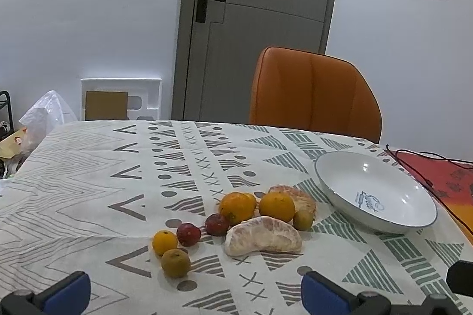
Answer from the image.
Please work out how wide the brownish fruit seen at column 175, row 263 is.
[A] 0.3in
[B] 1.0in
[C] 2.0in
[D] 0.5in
B
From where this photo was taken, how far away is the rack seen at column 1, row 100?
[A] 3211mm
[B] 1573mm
B
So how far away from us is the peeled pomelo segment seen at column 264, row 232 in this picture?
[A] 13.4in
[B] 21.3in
A
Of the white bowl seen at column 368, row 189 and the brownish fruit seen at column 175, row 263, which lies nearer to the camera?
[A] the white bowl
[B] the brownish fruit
B
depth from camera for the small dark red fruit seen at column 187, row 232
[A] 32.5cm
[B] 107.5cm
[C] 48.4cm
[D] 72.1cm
A
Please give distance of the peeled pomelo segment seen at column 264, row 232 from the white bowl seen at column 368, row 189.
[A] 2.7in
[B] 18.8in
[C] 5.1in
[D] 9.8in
D
